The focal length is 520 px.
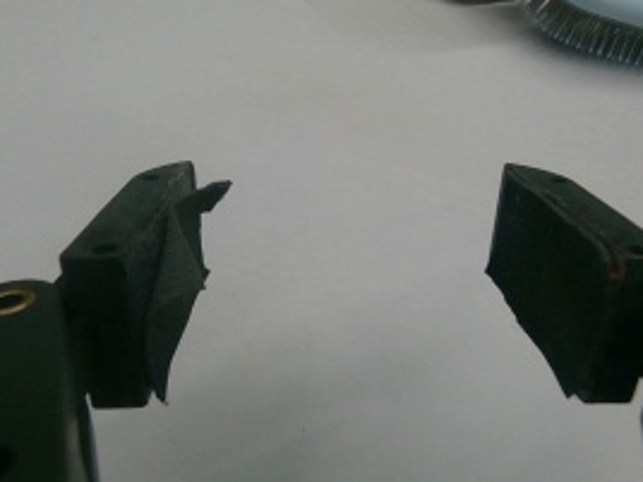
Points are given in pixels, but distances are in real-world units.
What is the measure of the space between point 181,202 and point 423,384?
3.44 inches

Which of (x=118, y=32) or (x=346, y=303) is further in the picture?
(x=118, y=32)

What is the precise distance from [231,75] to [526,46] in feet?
0.587

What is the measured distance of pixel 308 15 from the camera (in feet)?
0.963

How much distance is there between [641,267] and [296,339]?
96 mm

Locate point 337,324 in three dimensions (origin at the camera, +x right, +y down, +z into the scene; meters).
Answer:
(0.005, 0.025, 0.156)

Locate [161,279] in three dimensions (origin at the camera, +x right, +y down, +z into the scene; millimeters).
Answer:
(-27, 7, 88)

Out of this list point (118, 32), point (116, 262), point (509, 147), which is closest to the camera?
point (116, 262)

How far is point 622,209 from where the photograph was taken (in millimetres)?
213

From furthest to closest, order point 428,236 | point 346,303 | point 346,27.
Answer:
point 346,27, point 428,236, point 346,303

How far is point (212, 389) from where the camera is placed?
0.446ft

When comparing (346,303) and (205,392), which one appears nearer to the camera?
(205,392)

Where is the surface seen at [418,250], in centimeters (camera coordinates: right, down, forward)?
(3.4, 0.3, 18.1)

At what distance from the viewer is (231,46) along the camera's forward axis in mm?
258

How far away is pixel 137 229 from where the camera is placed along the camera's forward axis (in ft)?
0.266

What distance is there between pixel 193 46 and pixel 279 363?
17.7 centimetres

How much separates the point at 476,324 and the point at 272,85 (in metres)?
0.144

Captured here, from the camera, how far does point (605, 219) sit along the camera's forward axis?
0.085 meters

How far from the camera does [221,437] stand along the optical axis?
128 millimetres

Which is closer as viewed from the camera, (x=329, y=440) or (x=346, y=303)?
(x=329, y=440)

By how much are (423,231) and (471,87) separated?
114mm

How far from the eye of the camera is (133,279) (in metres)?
0.077

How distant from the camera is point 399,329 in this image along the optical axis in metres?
0.157
